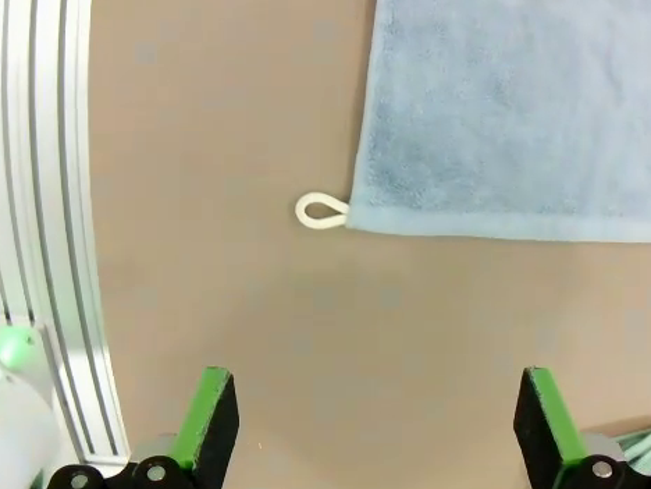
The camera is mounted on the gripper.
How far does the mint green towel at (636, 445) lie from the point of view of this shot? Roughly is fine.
The depth is 416 millimeters.

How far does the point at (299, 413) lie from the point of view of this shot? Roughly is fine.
The depth is 359 millimeters.

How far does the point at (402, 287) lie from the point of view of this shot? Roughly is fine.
The depth is 333 millimeters.

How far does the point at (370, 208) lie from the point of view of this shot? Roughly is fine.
The depth is 311 millimeters.

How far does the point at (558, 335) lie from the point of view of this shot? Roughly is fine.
The depth is 366 millimeters.

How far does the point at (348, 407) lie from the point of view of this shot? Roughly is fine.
The depth is 362 millimeters.

